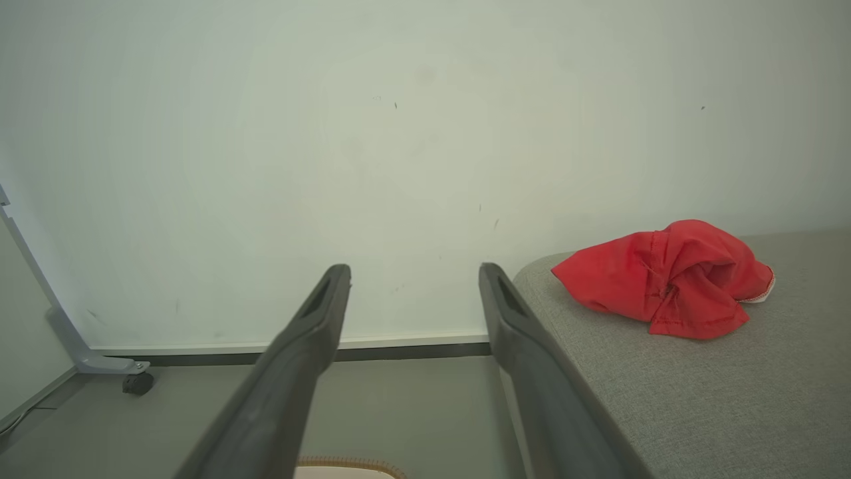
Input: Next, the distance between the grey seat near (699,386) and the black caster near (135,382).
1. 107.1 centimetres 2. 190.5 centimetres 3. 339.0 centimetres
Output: 1
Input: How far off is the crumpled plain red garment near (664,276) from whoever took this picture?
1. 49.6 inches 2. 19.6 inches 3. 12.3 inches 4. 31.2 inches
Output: 3
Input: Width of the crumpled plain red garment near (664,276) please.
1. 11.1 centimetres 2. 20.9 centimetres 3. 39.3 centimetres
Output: 1
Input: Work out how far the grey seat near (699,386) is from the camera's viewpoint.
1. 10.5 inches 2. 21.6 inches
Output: 1
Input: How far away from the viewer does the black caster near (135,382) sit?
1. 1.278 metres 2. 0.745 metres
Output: 2
